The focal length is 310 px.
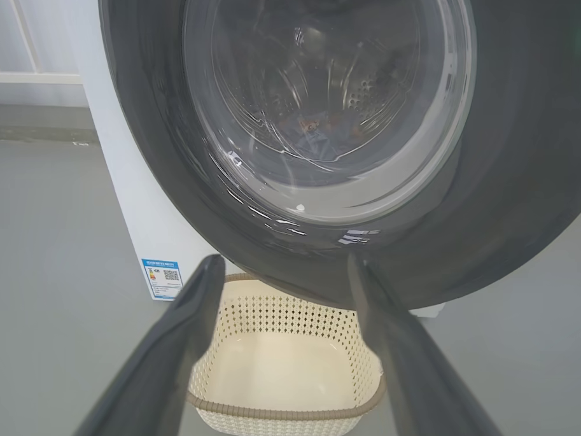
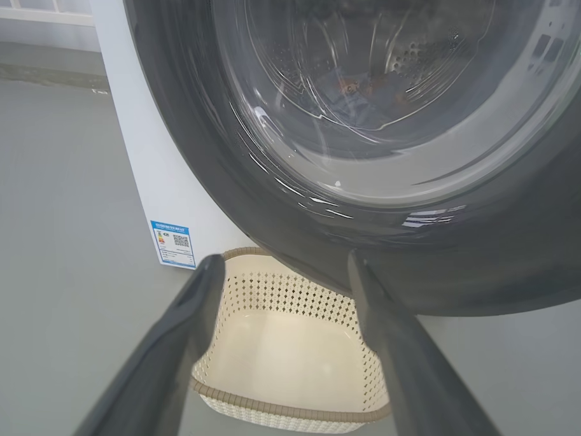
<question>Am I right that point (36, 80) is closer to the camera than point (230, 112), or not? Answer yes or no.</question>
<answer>no</answer>
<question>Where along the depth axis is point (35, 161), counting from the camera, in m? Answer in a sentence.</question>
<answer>It's 0.756 meters away.</answer>
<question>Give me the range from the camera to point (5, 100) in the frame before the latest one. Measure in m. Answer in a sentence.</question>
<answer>Point (5, 100) in the frame before the latest one sits about 1.092 meters away.</answer>
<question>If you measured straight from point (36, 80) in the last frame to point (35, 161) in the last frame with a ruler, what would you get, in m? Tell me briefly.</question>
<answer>Around 0.493 meters.</answer>
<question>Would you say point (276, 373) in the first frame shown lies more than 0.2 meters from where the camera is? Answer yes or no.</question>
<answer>yes</answer>
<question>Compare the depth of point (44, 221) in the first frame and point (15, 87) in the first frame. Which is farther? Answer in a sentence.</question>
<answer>Point (15, 87) in the first frame is further away.</answer>
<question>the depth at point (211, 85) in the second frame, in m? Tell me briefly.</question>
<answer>Looks like 0.318 meters.</answer>
